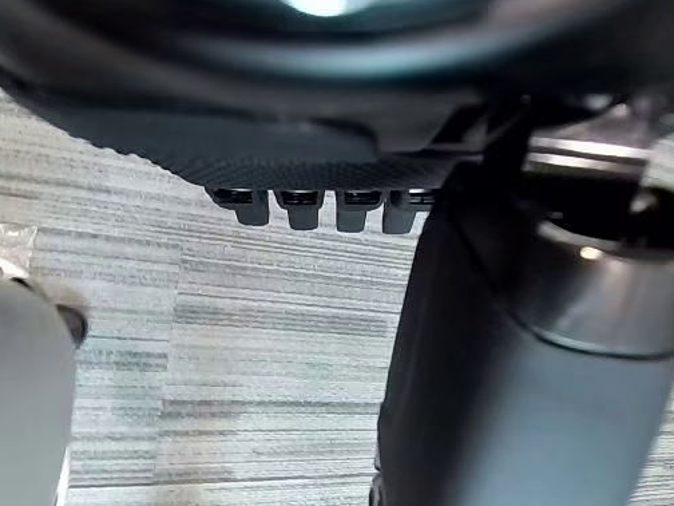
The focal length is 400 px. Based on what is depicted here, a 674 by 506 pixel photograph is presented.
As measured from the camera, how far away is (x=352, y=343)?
0.594 metres

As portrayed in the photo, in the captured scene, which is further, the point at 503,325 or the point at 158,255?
the point at 158,255

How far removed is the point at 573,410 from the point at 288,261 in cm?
54.8

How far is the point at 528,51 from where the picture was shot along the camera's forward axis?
41 mm

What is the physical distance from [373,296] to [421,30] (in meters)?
0.584

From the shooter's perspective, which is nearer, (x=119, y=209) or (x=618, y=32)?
(x=618, y=32)

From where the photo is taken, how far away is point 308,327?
0.576 meters

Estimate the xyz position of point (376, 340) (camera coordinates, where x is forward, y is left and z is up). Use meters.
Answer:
(0.607, -0.060, -0.135)

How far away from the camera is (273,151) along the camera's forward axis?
60 millimetres

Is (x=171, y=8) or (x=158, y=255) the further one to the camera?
(x=158, y=255)

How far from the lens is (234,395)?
533mm

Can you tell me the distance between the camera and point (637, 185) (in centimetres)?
4.6

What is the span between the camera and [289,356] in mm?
563

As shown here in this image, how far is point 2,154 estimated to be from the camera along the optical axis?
19.12 inches

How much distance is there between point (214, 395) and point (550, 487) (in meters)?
0.543

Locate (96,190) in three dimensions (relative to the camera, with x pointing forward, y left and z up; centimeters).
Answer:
(51.2, 30.9, 8.0)

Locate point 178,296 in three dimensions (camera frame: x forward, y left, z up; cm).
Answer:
(52.6, 21.2, -5.8)

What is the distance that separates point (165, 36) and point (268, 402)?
559 millimetres

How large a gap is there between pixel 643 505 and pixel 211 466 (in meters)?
0.785

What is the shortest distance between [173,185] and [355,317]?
12.61 inches

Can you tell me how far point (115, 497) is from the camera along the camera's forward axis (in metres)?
0.477
